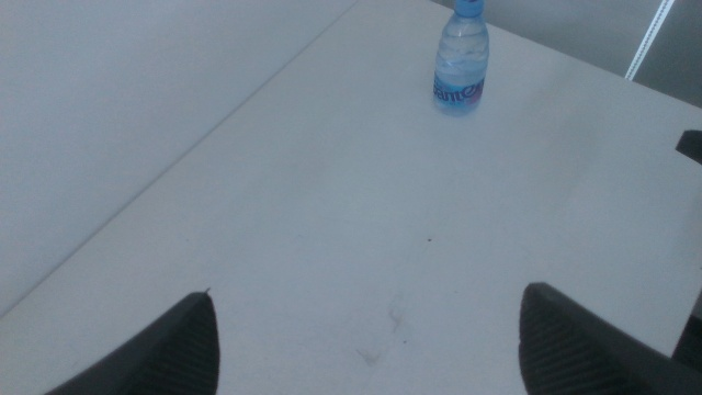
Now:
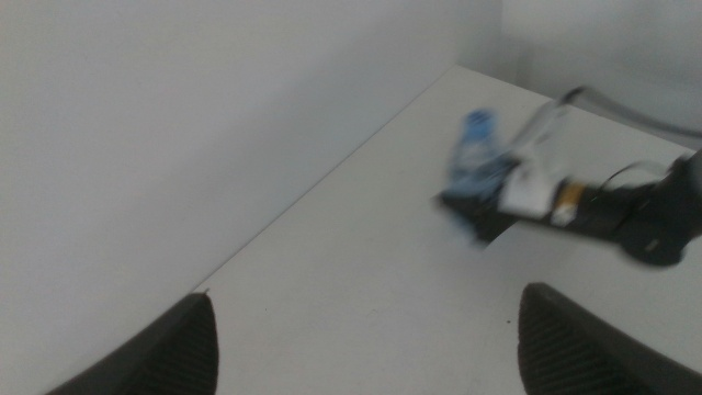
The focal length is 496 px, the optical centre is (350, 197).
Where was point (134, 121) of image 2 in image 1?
[16, 34]
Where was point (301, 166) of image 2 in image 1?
[219, 90]
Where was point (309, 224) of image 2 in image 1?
[232, 152]
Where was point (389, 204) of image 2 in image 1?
[315, 130]
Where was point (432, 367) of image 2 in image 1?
[359, 287]
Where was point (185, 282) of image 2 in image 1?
[98, 217]
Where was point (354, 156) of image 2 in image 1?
[278, 80]
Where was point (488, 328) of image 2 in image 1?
[412, 247]
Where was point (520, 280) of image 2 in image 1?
[443, 200]
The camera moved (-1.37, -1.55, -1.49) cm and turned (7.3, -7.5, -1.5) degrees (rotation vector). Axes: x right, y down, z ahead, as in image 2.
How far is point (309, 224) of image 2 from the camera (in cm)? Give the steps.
Same point in image 1: (232, 152)
Lens distortion: small
With the camera's turn undone = (232, 152) rotated by (-7.3, 7.5, 1.5) degrees = (300, 214)
Disparity in y = 214 - 224 = -10 px
Pixels from centre = 214 - 197 = 17 px
Depth = (focal length * move down - pixels from centre * move ahead) / disparity = (496 * (-1.55) - 17 * (-1.49)) / (-10) = (-768.8 - (-25.33)) / (-10) = -743.47 / (-10) = 74.3 cm
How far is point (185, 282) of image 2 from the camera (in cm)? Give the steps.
Same point in image 1: (98, 217)
Lens distortion: small
With the camera's turn undone = (98, 217) rotated by (-7.3, 7.5, 1.5) degrees = (171, 273)
Disparity in x = 171 - 185 = -14 px
Pixels from centre = 171 - 350 = -179 px
Depth = (focal length * move right - pixels from centre * move ahead) / disparity = (496 * (-1.37) - (-179) * (-1.49)) / (-14) = (-679.52 - 266.71) / (-14) = -946.23 / (-14) = 67.6 cm
